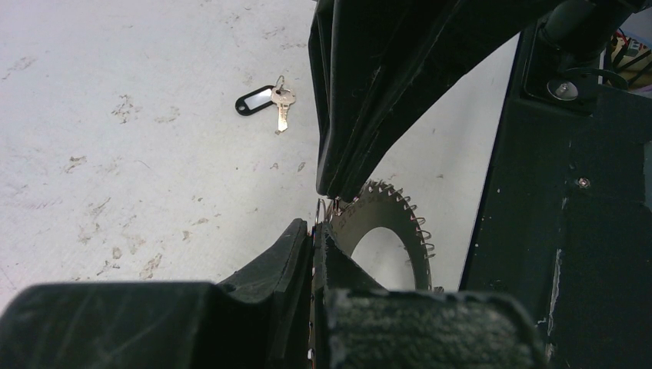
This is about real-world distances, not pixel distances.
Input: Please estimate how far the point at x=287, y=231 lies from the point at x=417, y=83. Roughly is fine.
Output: I get 7 cm.
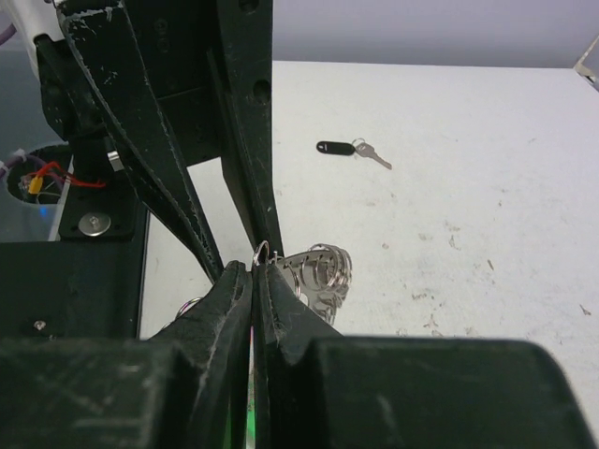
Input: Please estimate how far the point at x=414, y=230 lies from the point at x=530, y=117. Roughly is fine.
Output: I get 33 cm.
